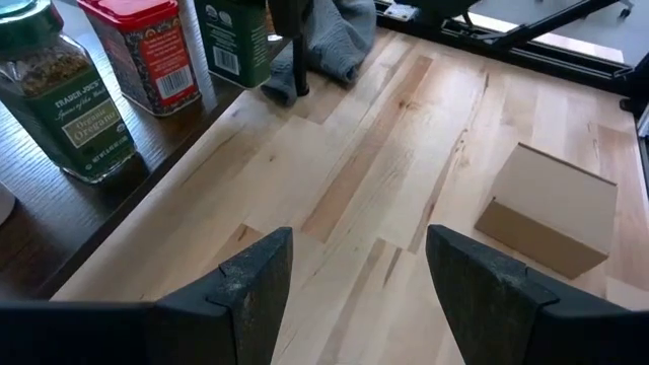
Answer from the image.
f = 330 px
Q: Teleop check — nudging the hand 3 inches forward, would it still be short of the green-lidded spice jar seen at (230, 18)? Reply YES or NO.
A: YES
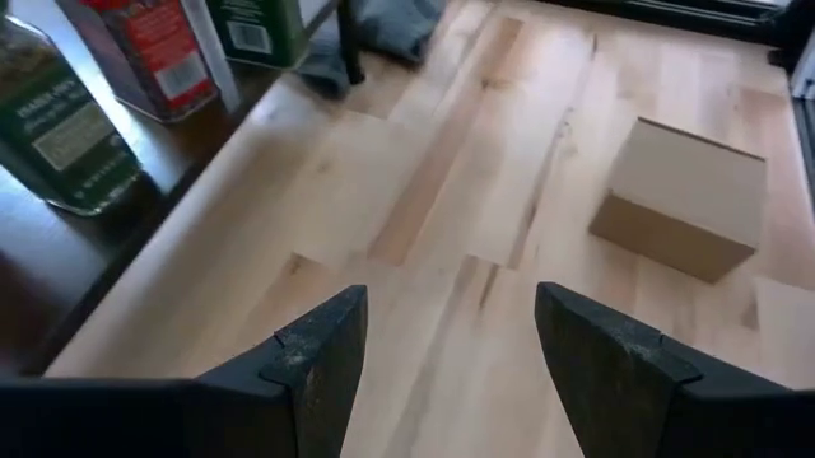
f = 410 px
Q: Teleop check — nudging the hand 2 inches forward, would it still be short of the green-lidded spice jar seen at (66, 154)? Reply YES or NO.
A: YES
